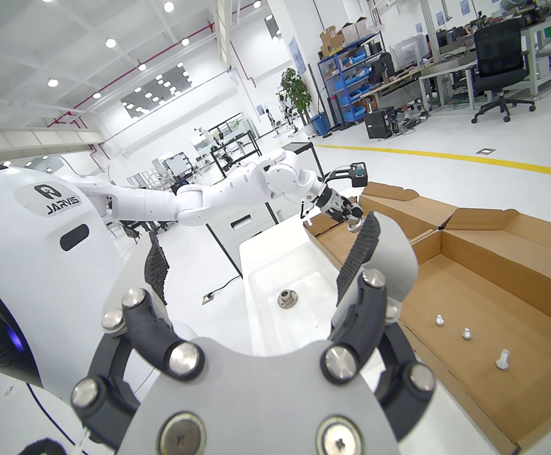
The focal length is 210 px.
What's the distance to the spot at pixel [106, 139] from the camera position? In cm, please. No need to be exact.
approx. 613 cm
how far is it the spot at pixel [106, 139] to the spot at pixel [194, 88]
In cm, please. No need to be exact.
approx. 306 cm
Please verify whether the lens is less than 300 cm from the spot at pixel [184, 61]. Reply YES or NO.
NO
